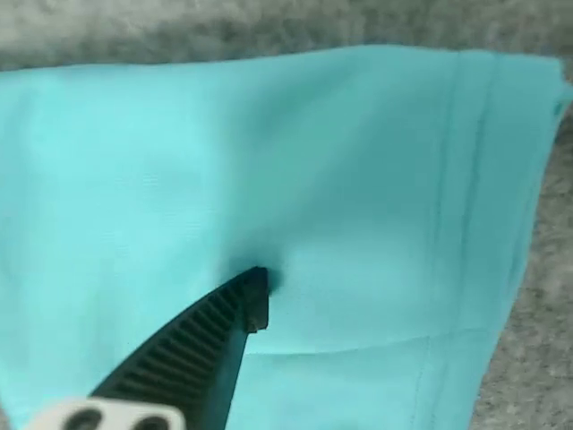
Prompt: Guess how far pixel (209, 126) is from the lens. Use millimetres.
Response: About 114 mm

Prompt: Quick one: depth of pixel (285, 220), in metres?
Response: About 0.125 m

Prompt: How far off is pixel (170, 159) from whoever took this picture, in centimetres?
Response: About 11.9 cm

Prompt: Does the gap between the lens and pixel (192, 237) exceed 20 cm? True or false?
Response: False

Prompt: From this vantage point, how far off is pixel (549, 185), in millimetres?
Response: About 127 mm

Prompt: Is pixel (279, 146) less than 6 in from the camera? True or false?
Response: True

